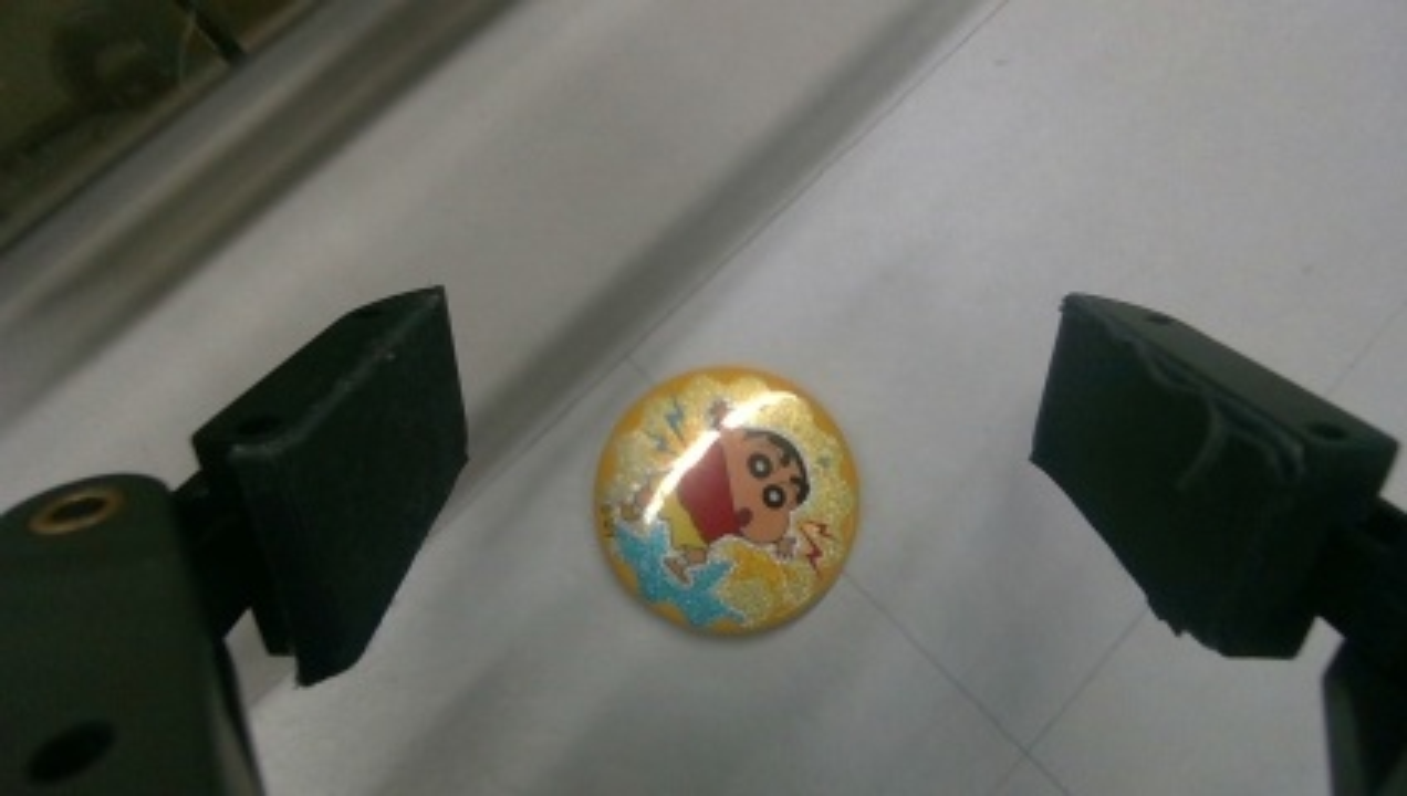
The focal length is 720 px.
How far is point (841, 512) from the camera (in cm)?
11.7
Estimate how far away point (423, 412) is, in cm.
8.7
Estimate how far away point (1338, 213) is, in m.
0.133
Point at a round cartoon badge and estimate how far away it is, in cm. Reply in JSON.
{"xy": [725, 499], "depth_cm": 11.8}
